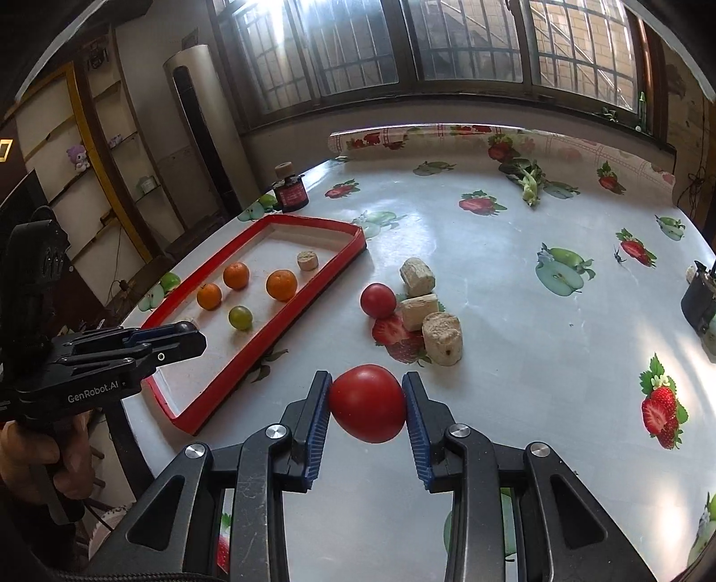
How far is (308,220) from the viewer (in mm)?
374

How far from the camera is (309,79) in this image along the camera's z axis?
1.295m

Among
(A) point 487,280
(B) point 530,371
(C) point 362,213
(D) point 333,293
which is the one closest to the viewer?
(B) point 530,371

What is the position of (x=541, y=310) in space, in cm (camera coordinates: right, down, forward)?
(16.7, 0.2, 22.3)

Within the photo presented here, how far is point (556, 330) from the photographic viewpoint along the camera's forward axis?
20.5cm

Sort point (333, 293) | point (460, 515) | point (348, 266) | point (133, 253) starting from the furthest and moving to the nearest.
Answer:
point (133, 253), point (348, 266), point (333, 293), point (460, 515)

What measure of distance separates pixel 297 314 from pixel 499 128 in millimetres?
519

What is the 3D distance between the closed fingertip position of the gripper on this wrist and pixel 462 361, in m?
0.111

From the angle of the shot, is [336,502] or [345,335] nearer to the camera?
[336,502]

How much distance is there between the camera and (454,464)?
0.064 metres

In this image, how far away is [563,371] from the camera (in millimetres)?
178

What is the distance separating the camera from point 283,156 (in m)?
1.732

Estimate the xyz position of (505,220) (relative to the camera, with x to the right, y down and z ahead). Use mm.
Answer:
(193, -121, 332)

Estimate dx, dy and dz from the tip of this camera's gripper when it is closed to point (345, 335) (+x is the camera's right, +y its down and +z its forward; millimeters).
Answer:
(-19, -11, 123)

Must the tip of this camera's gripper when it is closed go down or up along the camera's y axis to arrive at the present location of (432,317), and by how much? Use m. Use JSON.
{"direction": "up", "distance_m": 0.029}

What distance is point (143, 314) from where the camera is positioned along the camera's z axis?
346 millimetres

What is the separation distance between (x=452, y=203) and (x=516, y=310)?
22.6cm

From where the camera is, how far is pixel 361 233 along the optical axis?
31.8 centimetres

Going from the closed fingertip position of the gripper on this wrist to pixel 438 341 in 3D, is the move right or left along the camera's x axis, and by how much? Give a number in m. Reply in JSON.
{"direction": "right", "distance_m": 0.053}

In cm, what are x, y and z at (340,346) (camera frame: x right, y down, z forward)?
(-2.2, 3.4, 24.5)

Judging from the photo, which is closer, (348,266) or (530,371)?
(530,371)

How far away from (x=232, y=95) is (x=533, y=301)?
7.680 ft

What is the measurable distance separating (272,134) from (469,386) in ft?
6.842

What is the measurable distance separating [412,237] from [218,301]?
263 mm

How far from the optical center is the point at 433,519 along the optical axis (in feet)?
0.433

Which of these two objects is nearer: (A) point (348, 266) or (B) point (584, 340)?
(B) point (584, 340)
